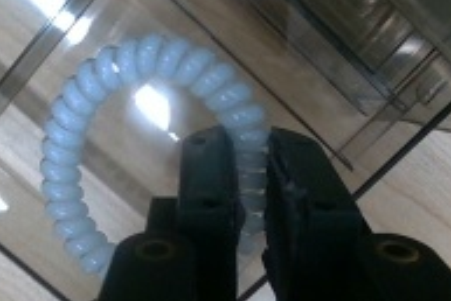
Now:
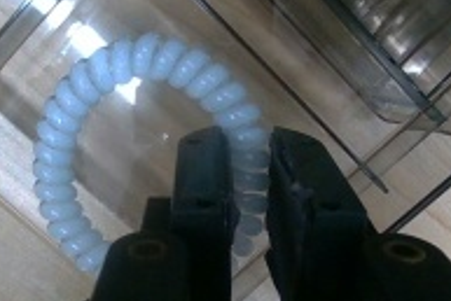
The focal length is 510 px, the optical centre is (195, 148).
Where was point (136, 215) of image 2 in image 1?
[145, 213]
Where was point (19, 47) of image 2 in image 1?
[44, 61]
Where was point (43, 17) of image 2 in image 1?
[63, 34]
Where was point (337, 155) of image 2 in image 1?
[327, 149]
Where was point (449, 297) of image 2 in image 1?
on the gripper
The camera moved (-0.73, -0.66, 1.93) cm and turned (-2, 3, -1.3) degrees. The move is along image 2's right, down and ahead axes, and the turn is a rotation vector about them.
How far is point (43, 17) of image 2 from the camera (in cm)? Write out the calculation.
Same point in image 1: (63, 34)
Lens distortion: small
Without the rotation = (63, 34) rotated by (2, -3, 1.3) degrees = (36, 10)
Parallax in x = 36 − 43 = -7 px, too small to triangulate
Estimated depth ≈ 13.6 cm
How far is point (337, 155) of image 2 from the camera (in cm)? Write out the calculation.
Same point in image 1: (327, 149)
Lens distortion: small
Without the rotation = (327, 149) rotated by (2, -3, 1.3) degrees = (299, 134)
Parallax in x = 299 − 337 = -38 px
Pixels from centre = 299 − 195 = 104 px
Depth = (focal length × move right − pixels from centre × move ahead) / parallax = (510 × (-0.73) − 104 × 1.93) / (-38) = (-372.3 − 200.72) / (-38) = -573.02 / (-38) = 15.1 cm
